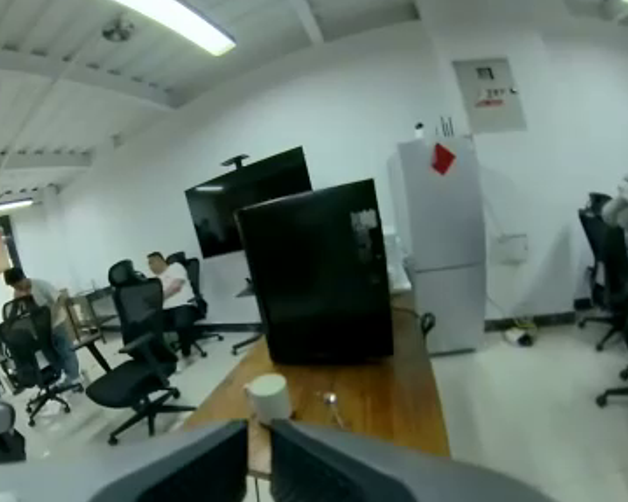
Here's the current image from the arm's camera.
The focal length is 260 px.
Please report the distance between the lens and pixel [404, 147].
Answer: Roughly 1.64 m.
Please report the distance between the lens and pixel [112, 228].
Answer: Roughly 3.08 m.
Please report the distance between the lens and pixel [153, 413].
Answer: Roughly 1.29 m.
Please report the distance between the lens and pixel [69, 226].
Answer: Roughly 3.43 m.
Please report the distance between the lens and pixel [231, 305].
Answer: Roughly 2.76 m.
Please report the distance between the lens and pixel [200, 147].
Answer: Roughly 2.60 m.
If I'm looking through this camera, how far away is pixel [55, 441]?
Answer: Looks like 1.05 m.
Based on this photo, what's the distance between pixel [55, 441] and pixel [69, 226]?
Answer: My estimate is 3.88 m.
